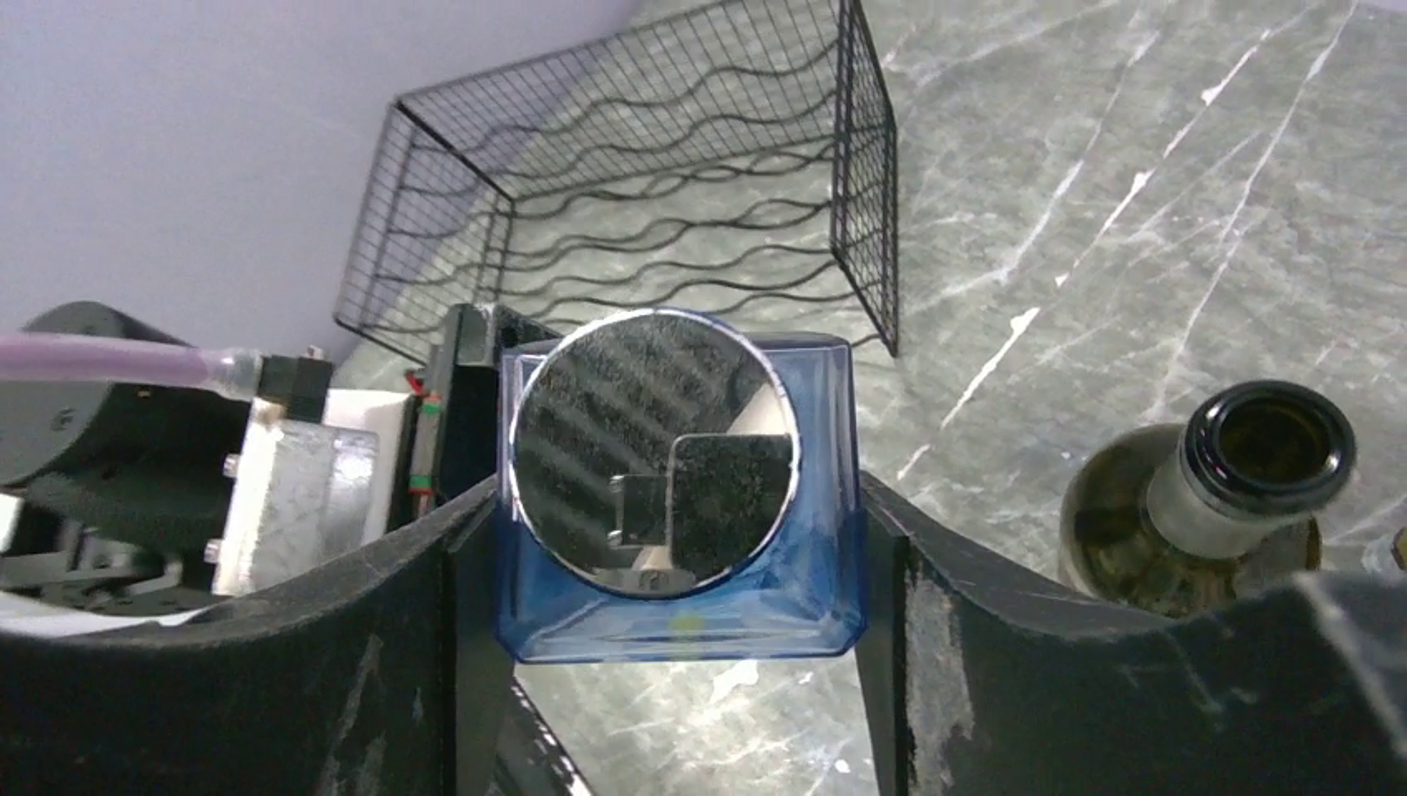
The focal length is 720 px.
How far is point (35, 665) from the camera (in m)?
0.042
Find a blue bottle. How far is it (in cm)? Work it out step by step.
Pixel: (681, 518)
Endpoints: (675, 310), (683, 658)
Apparent size = sqrt((683 - 675)^2 + (658 - 310)^2) = 348 px
Actual size: about 5.6 cm
Distance from the camera = focal length * actual size / apparent size = 720 * 5.6 / 348 = 11.6 cm
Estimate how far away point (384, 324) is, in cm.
71.9
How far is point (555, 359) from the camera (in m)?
0.114
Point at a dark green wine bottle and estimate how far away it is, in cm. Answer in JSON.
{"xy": [1268, 427], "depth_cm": 14.8}
